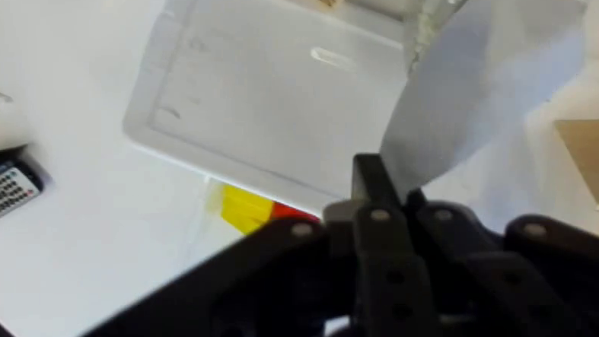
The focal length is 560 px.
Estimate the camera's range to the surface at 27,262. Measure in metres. 0.809 metres or so.
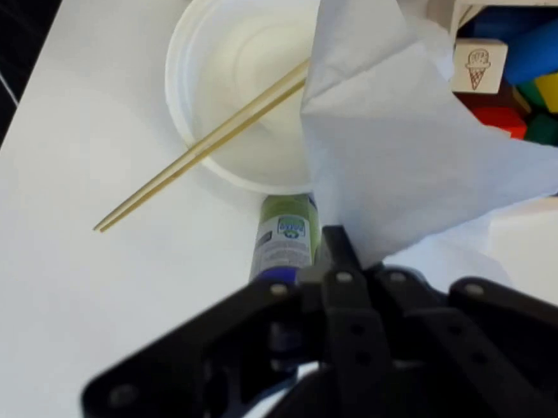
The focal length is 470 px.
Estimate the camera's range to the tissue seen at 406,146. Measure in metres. 0.165 metres or so.
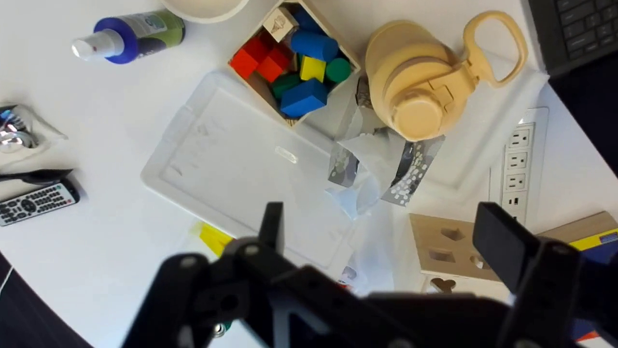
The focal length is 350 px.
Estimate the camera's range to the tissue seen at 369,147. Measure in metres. 0.382 metres or so.
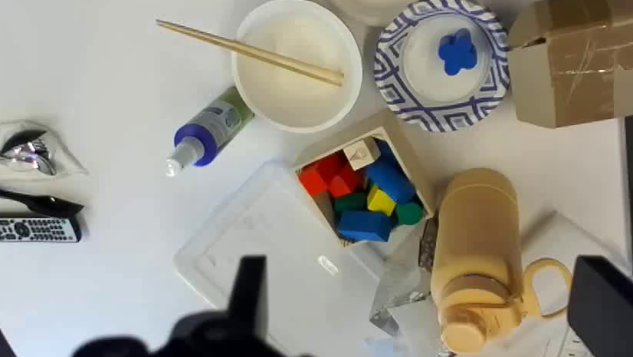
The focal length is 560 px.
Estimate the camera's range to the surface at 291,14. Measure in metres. 0.662 metres or so.
